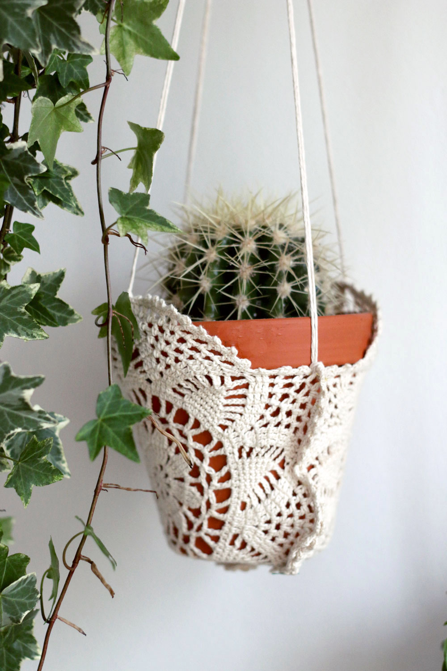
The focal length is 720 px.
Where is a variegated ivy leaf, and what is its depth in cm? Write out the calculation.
Position in the image: (33, 469)
Opposite edges: (19, 496), (50, 438)
Size in the image = √((50 - 19)² + (496 - 438)²) = 66 px
Real size ≈ 3.0 cm
Depth = focal length × real size / size in the image = 720 × 3.0 / 66 = 32.7 cm
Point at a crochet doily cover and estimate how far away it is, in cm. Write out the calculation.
Position in the image: (240, 440)
Opposite edges: (154, 297), (309, 555)
Size in the image = √((309 - 154)² + (555 - 297)²) = 301 px
Real size ≈ 16.0 cm
Depth = focal length × real size / size in the image = 720 × 16.0 / 301 = 38.3 cm
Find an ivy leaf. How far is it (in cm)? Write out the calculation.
Position in the image: (121, 327)
Opposite edges: (119, 295), (125, 375)
Size in the image = √((125 - 119)² + (375 - 295)²) = 80 px
Real size ≈ 4.0 cm
Depth = focal length × real size / size in the image = 720 × 4.0 / 80 = 36.0 cm
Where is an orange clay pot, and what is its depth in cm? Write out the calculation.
Position in the image: (295, 339)
Opposite edges: (196, 324), (370, 339)
Size in the image = √((370 - 196)² + (339 - 324)²) = 175 px
Real size ≈ 8.9 cm
Depth = focal length × real size / size in the image = 720 × 8.9 / 175 = 36.6 cm
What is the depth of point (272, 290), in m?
0.392
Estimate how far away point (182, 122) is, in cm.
53.3
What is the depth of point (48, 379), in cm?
53.1
